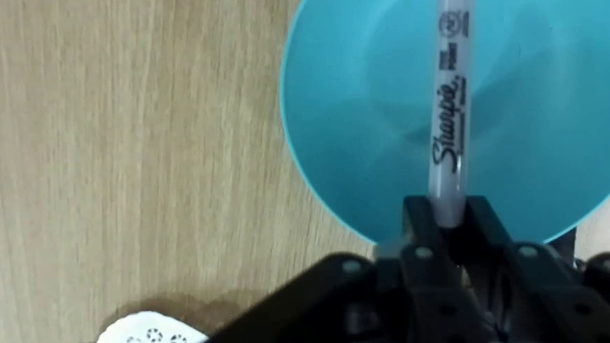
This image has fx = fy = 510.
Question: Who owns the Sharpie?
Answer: The photo doesn't show who owns it, so I can't tell.

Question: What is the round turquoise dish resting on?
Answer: It is resting on a light wood-grain surface.

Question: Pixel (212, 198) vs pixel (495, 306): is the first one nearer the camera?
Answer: no

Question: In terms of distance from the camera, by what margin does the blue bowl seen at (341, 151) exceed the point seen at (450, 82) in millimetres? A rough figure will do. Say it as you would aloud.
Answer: one hundred thirty-seven millimetres

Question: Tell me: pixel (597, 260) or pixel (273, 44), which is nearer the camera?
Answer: pixel (597, 260)

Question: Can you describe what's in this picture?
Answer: A black gripper holds a Sharpie marker over a turquoise bowl or plate on a wood-grain surface, with part of a white object with dark markings at the bottom edge.

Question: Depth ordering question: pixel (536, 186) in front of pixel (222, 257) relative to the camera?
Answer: yes

